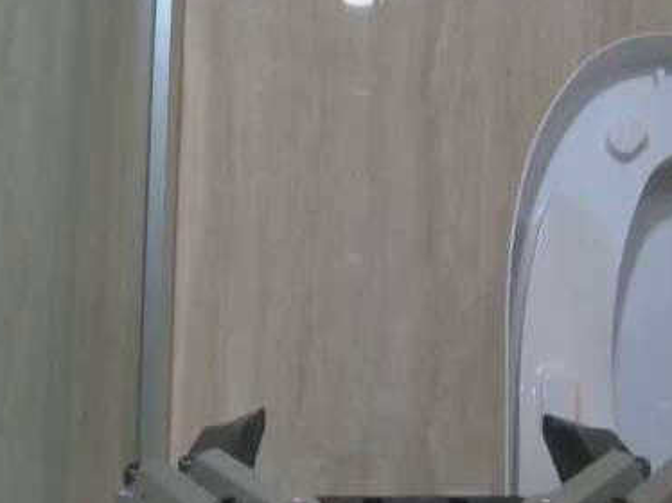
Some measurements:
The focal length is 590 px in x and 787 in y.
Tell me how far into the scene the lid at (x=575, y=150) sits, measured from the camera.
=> 0.547 m
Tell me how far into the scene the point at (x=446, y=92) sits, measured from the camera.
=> 0.816 m
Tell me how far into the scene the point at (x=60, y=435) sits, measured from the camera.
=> 0.646 m
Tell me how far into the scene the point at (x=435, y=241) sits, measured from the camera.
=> 0.796 m
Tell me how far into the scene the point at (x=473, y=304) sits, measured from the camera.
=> 0.789 m
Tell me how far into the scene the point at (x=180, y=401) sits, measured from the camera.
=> 0.786 m
